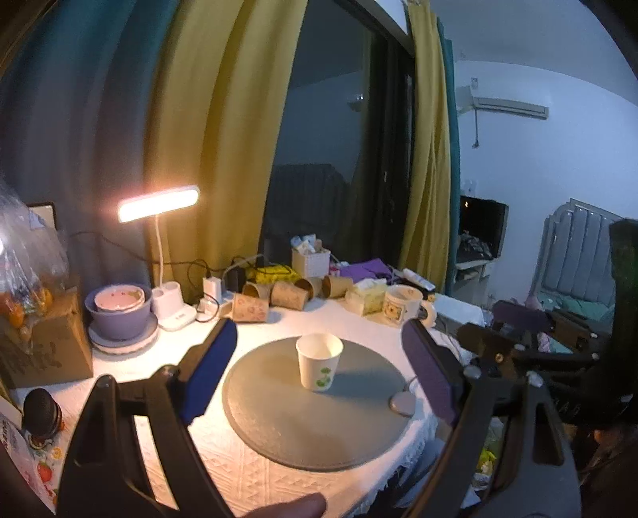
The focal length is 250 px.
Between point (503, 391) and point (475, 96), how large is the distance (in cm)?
261.1

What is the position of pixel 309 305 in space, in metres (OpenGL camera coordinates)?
(-0.023, -0.131, -0.675)

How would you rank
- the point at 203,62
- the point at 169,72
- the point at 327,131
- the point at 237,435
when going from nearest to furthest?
1. the point at 237,435
2. the point at 169,72
3. the point at 203,62
4. the point at 327,131

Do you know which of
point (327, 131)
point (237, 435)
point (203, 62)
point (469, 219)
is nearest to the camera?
point (237, 435)

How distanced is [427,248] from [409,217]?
0.201 meters

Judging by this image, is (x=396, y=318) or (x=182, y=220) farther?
(x=396, y=318)

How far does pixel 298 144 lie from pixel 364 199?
0.551m

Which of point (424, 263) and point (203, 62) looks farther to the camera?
point (424, 263)

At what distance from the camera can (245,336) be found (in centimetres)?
49.9

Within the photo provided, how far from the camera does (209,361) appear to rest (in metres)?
0.086

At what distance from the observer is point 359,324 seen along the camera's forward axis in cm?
59.2

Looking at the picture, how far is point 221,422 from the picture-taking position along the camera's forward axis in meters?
0.270

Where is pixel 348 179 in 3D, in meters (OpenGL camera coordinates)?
(0.175, 0.443, -1.315)

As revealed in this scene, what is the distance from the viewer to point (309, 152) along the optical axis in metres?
1.041

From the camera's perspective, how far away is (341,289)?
27.92 inches

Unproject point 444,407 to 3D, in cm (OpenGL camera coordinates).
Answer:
(4.6, -5.5, -6.8)

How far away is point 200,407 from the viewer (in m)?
0.072

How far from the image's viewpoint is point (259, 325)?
54.7 centimetres

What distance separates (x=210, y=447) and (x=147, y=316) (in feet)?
1.040

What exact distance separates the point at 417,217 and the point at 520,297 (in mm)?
1531

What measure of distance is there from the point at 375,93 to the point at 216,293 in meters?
1.381

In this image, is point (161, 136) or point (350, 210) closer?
point (161, 136)

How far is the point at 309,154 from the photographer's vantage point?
3.428ft
